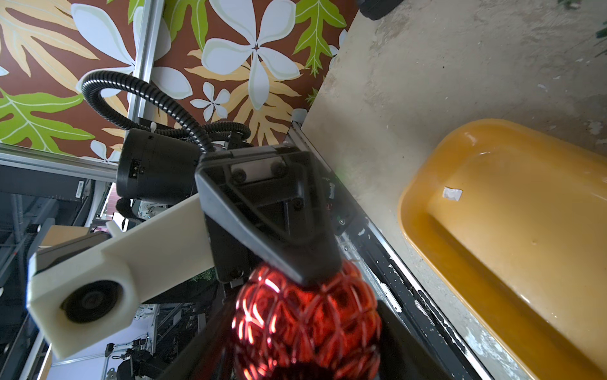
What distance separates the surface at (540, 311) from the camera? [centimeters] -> 23.0 centimeters
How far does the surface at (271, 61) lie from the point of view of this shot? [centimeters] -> 58.9 centimeters
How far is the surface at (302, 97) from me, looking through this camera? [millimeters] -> 686 millimeters
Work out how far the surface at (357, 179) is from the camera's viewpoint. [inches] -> 18.2 inches
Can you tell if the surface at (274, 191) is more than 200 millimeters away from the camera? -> no
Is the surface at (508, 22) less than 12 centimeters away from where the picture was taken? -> no
